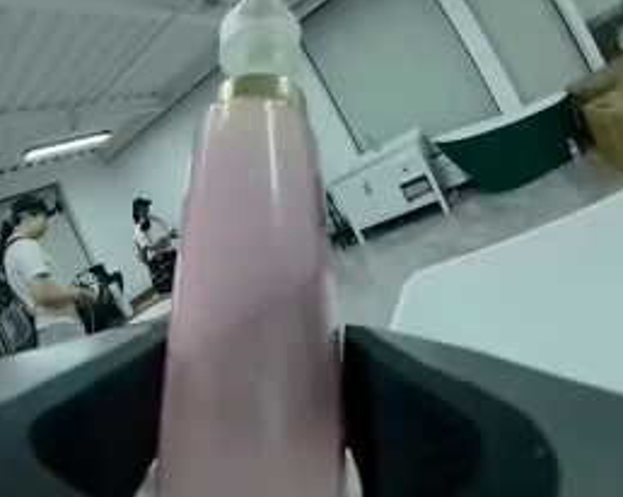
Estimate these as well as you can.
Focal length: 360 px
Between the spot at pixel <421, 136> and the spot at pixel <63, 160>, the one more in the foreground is the spot at pixel <421, 136>.
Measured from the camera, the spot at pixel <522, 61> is 10 feet away.
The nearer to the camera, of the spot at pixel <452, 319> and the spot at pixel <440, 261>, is the spot at pixel <452, 319>.
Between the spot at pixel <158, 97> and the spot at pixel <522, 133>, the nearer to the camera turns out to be the spot at pixel <522, 133>.
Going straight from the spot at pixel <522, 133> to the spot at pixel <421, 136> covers 4 feet.
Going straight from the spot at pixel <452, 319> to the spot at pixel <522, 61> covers 11 feet.
